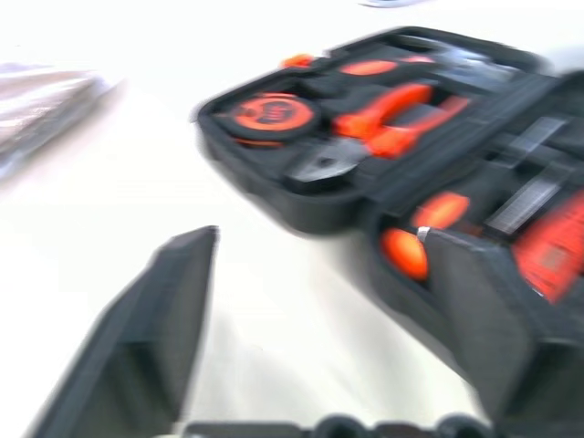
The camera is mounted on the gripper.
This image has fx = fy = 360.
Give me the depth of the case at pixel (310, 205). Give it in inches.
6.6 in.

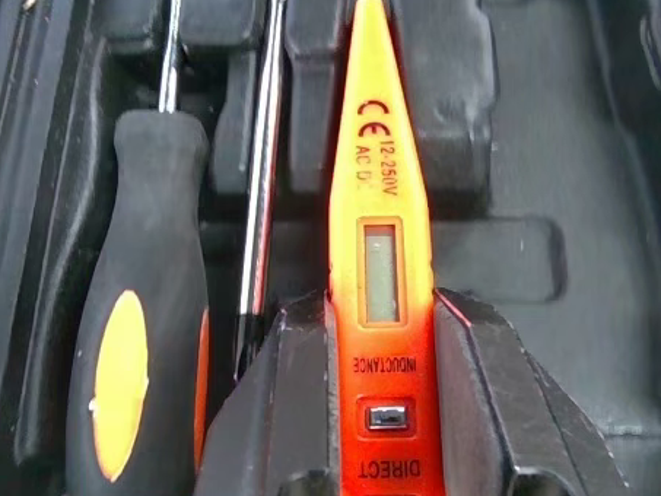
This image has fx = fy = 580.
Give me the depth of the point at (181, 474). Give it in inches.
3.8 in.

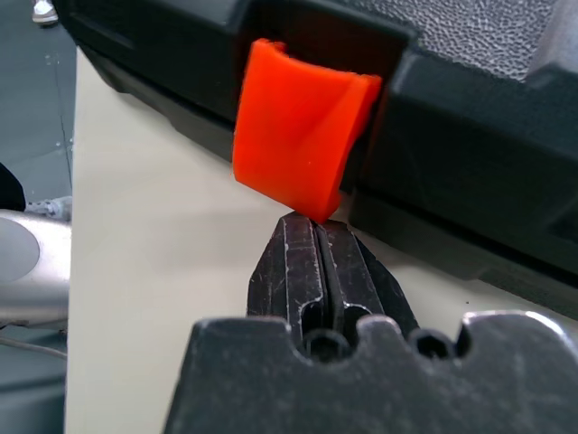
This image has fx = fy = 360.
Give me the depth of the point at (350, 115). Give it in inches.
2.7 in.

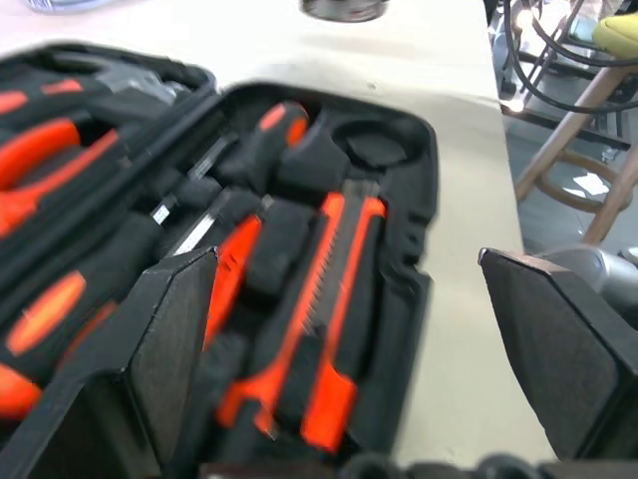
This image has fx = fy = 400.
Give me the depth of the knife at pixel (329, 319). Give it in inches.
5.6 in.

